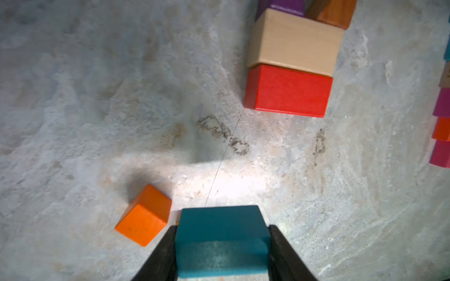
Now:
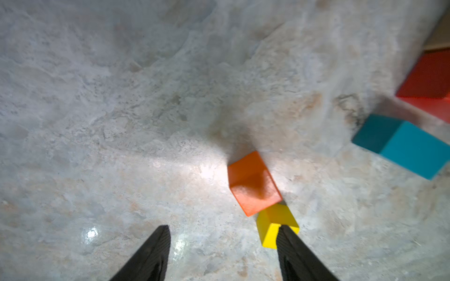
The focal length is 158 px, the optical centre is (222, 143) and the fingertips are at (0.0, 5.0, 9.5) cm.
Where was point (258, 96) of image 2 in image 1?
[129, 140]
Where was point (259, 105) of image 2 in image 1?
[133, 147]
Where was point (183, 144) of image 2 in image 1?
[80, 199]
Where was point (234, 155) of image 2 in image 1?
[131, 193]
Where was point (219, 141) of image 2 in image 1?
[112, 186]
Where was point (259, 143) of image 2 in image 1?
[149, 177]
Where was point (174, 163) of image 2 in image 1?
[79, 217]
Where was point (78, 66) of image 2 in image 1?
out of view
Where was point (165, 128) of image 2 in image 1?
[58, 190]
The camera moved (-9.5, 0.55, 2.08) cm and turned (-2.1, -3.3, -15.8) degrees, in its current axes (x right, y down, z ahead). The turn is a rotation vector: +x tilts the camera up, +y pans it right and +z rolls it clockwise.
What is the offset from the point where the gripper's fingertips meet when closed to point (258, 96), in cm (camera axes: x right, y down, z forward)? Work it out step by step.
In image 1: (129, 140)
Lens distortion: small
Corrected for the turn = (129, 140) rotated by (2.1, 3.3, 15.8) degrees = (145, 111)
Disparity in x = 145 - 258 = -113 px
Pixels from centre = 145 - 222 = -77 px
Depth = (focal length × move right - pixels from centre × move ahead) / disparity = (158 × (-9.5) - (-77) × 2.08) / (-113) = (-1501 - (-160.16)) / (-113) = -1340.84 / (-113) = 11.9 cm
Right of the camera ≈ 2.7 cm
Down from the camera ≈ -3.3 cm
Offset = (right, down, depth) - fingertips = (2.7, -3.3, 11.9) - (0.0, 5.0, 9.5) = (2.7, -8.3, 2.4) cm
If I closed now, would that point be between the fingertips? no
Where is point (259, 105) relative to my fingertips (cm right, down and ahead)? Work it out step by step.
In image 1: (133, 147)
Lens distortion: small
Corrected for the turn = (133, 147) rotated by (2.1, 3.3, 15.8) degrees = (147, 119)
Disparity in x = 147 - 259 = -112 px
Pixels from centre = 147 - 222 = -75 px
Depth = (focal length × move right - pixels from centre × move ahead) / disparity = (158 × (-9.5) - (-75) × 2.08) / (-112) = (-1501 - (-156)) / (-112) = -1345 / (-112) = 12.0 cm
Right of the camera ≈ 2.8 cm
Down from the camera ≈ -2.7 cm
Offset = (right, down, depth) - fingertips = (2.8, -2.7, 12.0) - (0.0, 5.0, 9.5) = (2.8, -7.7, 2.5) cm
If I closed now, would that point be between the fingertips? no
